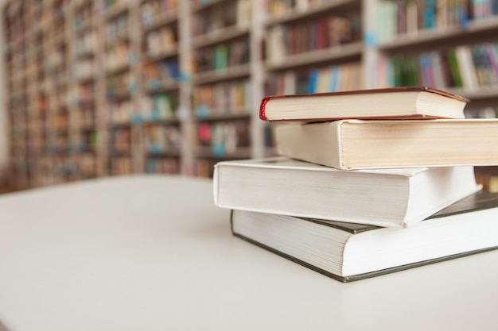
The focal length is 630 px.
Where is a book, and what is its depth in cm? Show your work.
Pixel: (340, 190)
Edges: (213, 185), (476, 190)
Apparent size = sqrt((476 - 213)^2 + (190 - 185)^2) = 263 px
Actual size: about 20.6 cm
Distance from the camera = focal length * actual size / apparent size = 630 * 20.6 / 263 = 49.3 cm
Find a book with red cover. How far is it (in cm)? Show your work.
Pixel: (364, 105)
Edges: (259, 109), (468, 101)
Apparent size = sqrt((468 - 259)^2 + (109 - 101)^2) = 209 px
Actual size: about 16.0 cm
Distance from the camera = focal length * actual size / apparent size = 630 * 16.0 / 209 = 48.2 cm
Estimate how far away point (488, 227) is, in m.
0.515
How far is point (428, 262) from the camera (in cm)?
48.5
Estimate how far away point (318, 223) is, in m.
0.477
